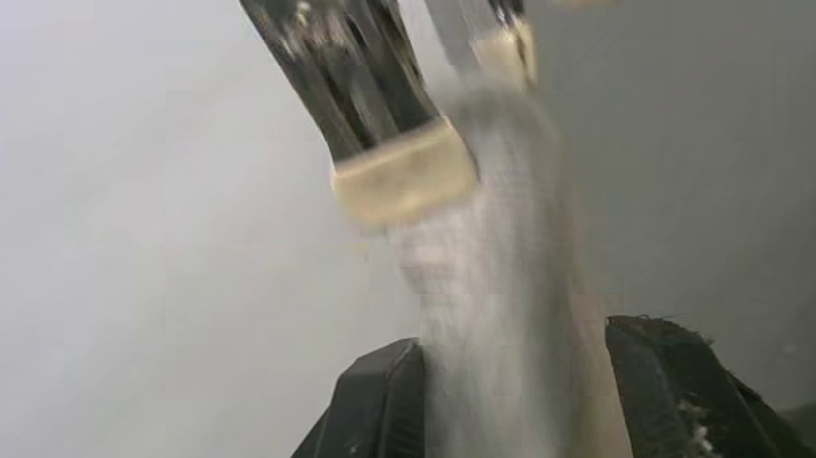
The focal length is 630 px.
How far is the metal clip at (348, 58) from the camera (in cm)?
8.4
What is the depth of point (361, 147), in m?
0.086
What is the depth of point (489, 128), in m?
0.100
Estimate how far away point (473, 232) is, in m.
0.097
